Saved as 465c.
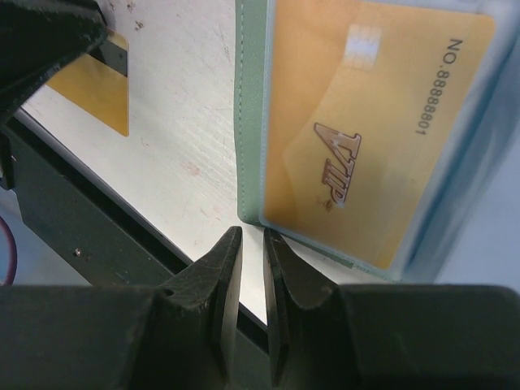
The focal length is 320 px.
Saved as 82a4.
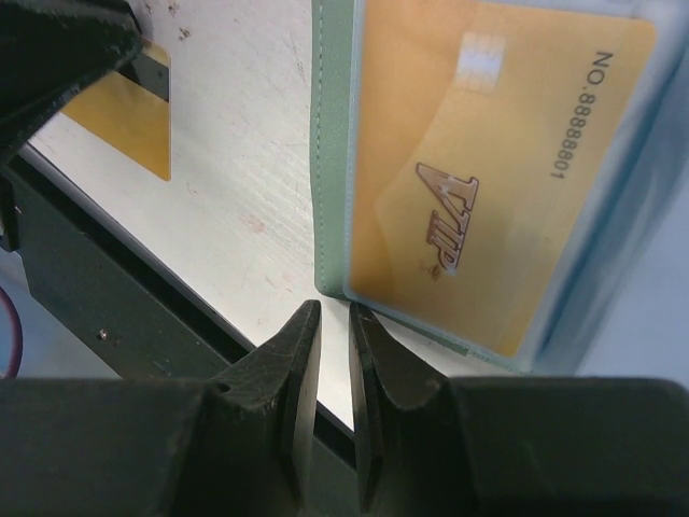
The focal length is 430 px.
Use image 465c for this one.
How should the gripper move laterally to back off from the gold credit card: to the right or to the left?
left
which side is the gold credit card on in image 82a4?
right
